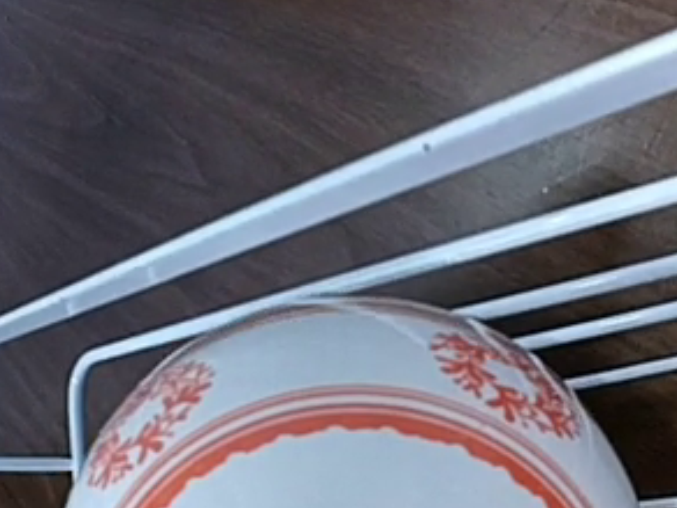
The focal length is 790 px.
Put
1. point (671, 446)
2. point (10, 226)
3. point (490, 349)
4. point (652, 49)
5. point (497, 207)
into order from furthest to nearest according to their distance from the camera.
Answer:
point (10, 226), point (497, 207), point (671, 446), point (490, 349), point (652, 49)

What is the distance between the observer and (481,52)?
0.761 ft

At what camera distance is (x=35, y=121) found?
0.434 meters

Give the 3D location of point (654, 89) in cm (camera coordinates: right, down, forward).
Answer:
(3.5, -1.8, 8.1)

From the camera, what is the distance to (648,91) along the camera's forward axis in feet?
0.268

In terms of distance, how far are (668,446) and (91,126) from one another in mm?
313

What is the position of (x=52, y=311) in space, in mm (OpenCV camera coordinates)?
(-60, 12, 157)

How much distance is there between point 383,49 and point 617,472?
176 millimetres

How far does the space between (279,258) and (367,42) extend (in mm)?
81

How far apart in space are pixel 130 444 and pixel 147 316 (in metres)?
0.221

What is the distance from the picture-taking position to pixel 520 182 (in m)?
0.217

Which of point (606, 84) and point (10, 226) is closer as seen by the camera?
point (606, 84)

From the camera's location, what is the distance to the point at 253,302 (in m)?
0.281

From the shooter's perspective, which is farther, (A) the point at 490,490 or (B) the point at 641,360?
(B) the point at 641,360

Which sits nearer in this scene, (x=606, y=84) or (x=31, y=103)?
(x=606, y=84)

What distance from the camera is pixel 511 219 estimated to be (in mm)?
218

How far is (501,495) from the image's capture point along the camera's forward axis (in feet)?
0.327

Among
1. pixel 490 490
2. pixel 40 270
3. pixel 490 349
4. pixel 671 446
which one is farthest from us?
pixel 40 270

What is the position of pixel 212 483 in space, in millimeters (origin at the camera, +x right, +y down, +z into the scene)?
(-17, 30, 99)

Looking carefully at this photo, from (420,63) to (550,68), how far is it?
4.7 cm

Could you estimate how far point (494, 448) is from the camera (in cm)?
10.4

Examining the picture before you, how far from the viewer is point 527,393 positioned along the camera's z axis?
11.7 centimetres
